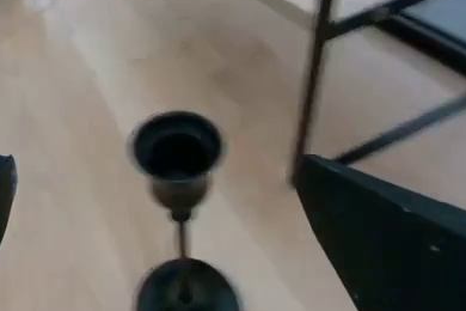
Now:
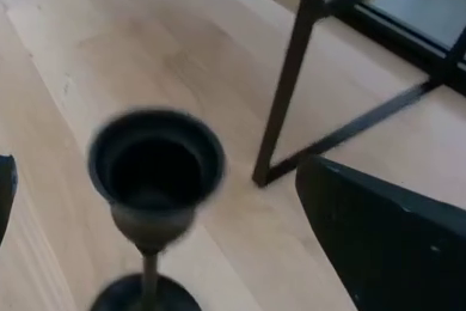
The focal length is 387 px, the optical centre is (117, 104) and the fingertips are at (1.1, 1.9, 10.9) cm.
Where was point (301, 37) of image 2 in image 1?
[316, 54]
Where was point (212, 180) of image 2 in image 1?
[214, 160]
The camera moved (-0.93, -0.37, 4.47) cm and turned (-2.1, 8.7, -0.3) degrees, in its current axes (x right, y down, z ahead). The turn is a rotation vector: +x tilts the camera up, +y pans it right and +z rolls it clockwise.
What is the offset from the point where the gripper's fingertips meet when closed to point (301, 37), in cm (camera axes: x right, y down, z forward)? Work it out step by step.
Match in image 1: (316, 54)
Lens distortion: small
Corrected for the turn = (316, 54) rotated by (2.1, -8.7, 0.3) degrees = (248, 44)
Disparity in x = 248 − 301 = -53 px
Pixels from centre = 248 − 117 = 131 px
Depth = (focal length × move right − pixels from centre × move ahead) / disparity = (387 × (-0.93) − 131 × 4.47) / (-53) = (-359.91 − 585.57) / (-53) = -945.48 / (-53) = 17.8 cm
Right of the camera = (x − centre x) × depth / focal length = (301 − 117) × 17.8 / 387 = 8.5 cm
Down from the camera = (y − centre y) × depth / focal length = (37 − 104) × 17.8 / 387 = -3.1 cm
From the fingertips = (right, down, depth) − fingertips = (8.5, -3.1, 17.8) − (1.1, 1.9, 10.9) = (7.4, -5.0, 6.9) cm
Between the fingers? no
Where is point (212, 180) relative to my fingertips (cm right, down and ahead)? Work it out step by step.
Match in image 1: (214, 160)
Lens distortion: small
Corrected for the turn = (214, 160) rotated by (2.1, -8.7, 0.3) degrees = (153, 145)
Disparity in x = 153 − 212 = -59 px
Pixels from centre = 153 − 117 = 36 px
Depth = (focal length × move right − pixels from centre × move ahead) / disparity = (387 × (-0.93) − 36 × 4.47) / (-59) = (-359.91 − 160.92) / (-59) = -520.83 / (-59) = 8.8 cm
Right of the camera = (x − centre x) × depth / focal length = (212 − 117) × 8.8 / 387 = 2.2 cm
Down from the camera = (y − centre y) × depth / focal length = (180 − 104) × 8.8 / 387 = 1.7 cm
From the fingertips = (right, down, depth) − fingertips = (2.2, 1.7, 8.8) − (1.1, 1.9, 10.9) = (1.1, -0.2, -2.1) cm
Between the fingers? yes
